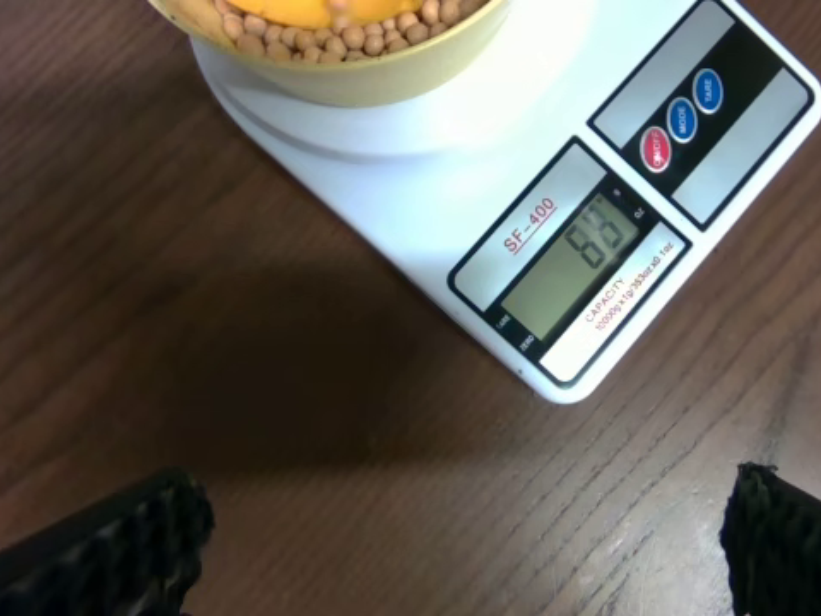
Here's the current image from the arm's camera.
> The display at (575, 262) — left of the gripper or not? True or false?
False
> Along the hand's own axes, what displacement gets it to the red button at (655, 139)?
The hand-frame displacement from the fingertips to the red button at (655, 139) is 2.5 in to the right, 1.6 in up and 4.9 in forward.
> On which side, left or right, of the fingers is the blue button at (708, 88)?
Right.
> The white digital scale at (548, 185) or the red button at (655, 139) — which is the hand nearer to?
It's the white digital scale.
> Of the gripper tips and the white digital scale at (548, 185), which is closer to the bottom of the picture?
The gripper tips are nearer the bottom of the picture than the white digital scale at (548, 185).
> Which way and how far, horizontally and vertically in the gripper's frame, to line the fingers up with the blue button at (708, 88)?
The sideways and vertical offset from the gripper's axis to the blue button at (708, 88) is 3.3 in to the right and 2.2 in up.
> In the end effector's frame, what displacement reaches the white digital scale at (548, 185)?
Move 1.0 in to the right, 1.1 in up and 4.4 in forward.
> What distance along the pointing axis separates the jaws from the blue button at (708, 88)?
It's 5.3 in.
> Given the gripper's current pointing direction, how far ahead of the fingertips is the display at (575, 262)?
3.9 in more.
